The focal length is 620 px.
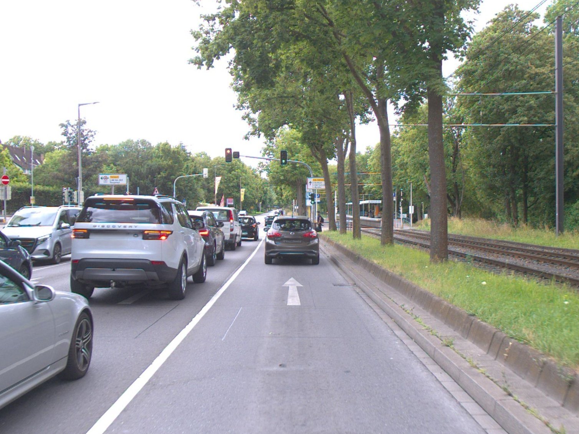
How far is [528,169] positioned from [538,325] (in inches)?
1516

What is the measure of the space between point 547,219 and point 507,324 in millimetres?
34744

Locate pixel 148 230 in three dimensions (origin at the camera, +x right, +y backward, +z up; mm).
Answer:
(-2377, -10547, -212)

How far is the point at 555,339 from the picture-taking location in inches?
202

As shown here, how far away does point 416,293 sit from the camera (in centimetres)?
1016

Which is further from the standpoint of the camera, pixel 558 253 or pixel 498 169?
pixel 498 169

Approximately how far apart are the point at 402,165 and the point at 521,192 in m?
32.0

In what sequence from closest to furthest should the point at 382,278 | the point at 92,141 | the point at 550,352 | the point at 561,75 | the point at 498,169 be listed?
the point at 550,352 → the point at 382,278 → the point at 561,75 → the point at 498,169 → the point at 92,141

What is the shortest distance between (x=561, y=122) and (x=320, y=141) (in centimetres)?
1443

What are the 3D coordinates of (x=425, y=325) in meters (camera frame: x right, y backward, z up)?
(1.74, -7.88, -1.32)

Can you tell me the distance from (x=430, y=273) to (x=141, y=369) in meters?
6.59

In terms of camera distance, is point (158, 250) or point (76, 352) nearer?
point (76, 352)

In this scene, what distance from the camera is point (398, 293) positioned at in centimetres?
1111

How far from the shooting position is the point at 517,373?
213 inches

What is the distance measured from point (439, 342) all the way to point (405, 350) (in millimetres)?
410

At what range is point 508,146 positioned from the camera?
3853cm

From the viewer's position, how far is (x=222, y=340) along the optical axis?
7672 mm

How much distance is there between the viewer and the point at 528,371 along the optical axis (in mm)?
5357

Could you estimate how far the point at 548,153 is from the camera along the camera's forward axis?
3678cm

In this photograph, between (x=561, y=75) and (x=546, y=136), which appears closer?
(x=561, y=75)

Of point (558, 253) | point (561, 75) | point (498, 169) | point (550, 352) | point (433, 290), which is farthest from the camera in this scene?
point (498, 169)

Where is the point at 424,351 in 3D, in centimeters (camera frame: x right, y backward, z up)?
(155, -705, -147)

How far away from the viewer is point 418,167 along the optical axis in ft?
212
